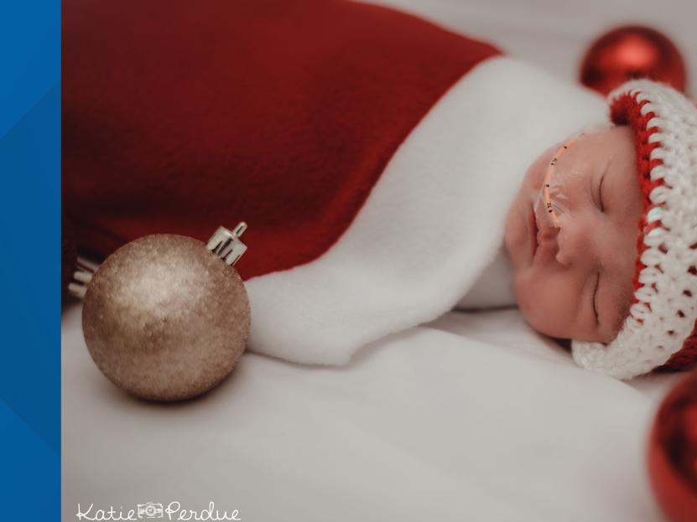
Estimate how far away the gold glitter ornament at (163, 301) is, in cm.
44.2
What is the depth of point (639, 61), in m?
0.646
